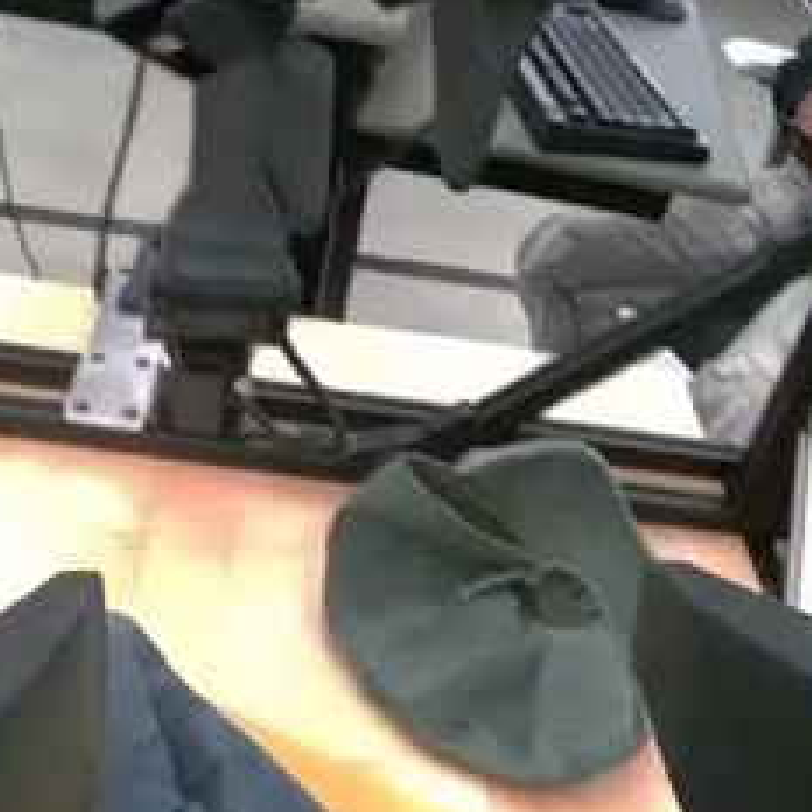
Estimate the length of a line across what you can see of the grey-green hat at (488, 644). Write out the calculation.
Physical size ≈ 17.7 cm
Opposite edges: (488, 453), (488, 775)
Size in pixels = 775 - 453 = 322 px
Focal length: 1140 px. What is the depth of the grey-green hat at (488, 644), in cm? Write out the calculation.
Distance from the camera = focal length · physical size / size in pixels = 1140 · 17.7 / 322 = 62.7 cm
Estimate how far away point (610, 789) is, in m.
0.572
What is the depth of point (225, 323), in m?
0.676
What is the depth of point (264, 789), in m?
0.450
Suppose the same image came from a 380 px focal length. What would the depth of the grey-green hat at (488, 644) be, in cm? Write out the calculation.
Distance from the camera = focal length · physical size / size in pixels = 380 · 17.7 / 322 = 20.9 cm
